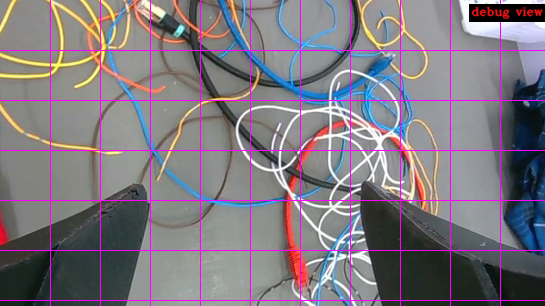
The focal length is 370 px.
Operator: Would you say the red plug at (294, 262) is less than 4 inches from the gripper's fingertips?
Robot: No.
